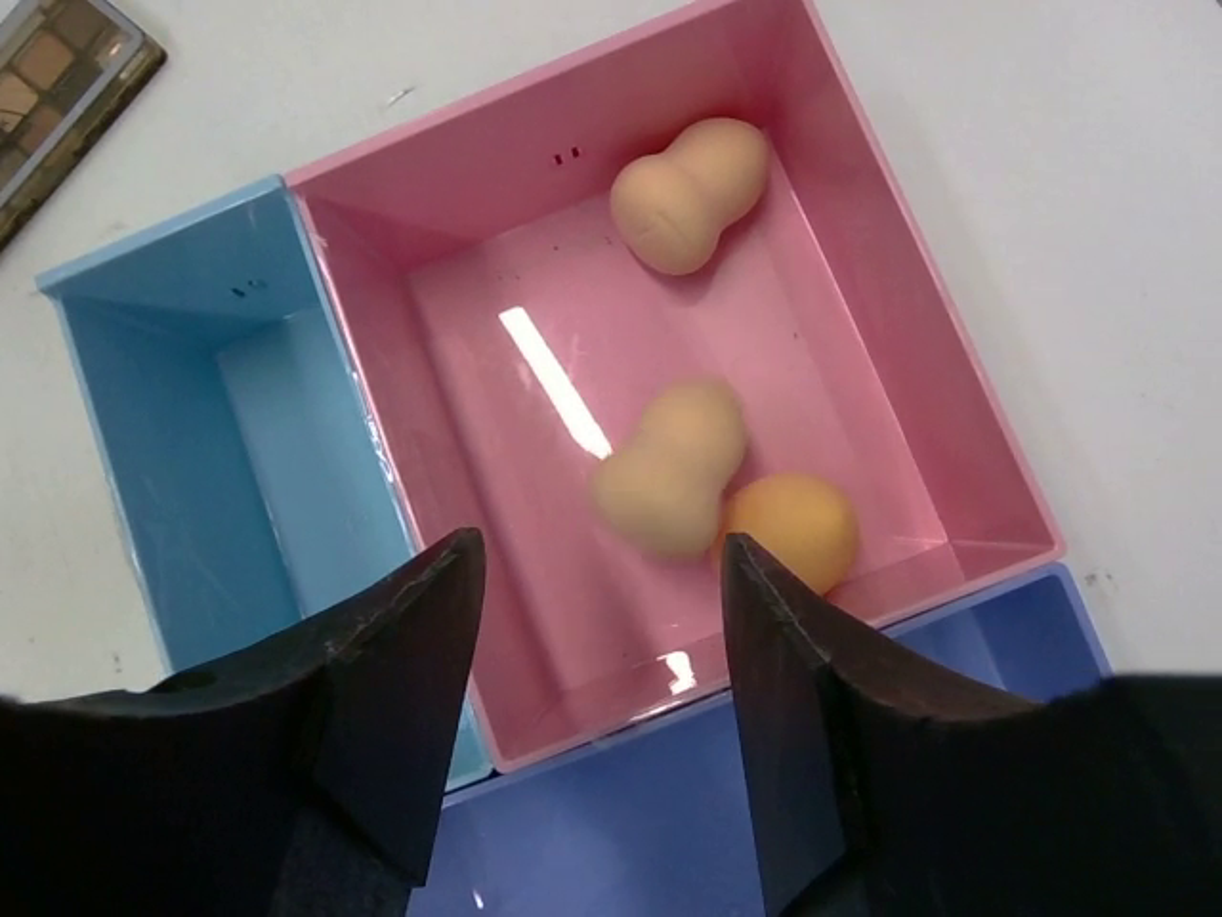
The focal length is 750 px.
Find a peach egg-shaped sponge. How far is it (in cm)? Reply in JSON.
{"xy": [799, 516], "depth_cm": 20.9}
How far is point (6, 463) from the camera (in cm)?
27.8
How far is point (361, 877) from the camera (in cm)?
8.6
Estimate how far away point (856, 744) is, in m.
0.061
